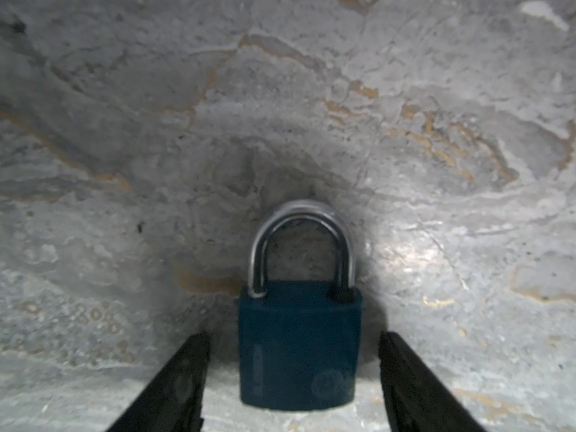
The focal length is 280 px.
Query: Seen from the camera, which is farther off, pixel 217,14 or pixel 202,255?
Result: When pixel 217,14 and pixel 202,255 are compared by camera distance, the farther is pixel 202,255.
Query: Tell me how far it is between pixel 110,71 and pixel 217,14. (Unit: centimetres)
Result: As the crow flies, pixel 110,71 to pixel 217,14 is 3.3 centimetres.
Query: I'd like the distance from the camera to pixel 246,86. (Unit: centimetres)
Result: The estimated depth of pixel 246,86 from the camera is 7.5 centimetres.
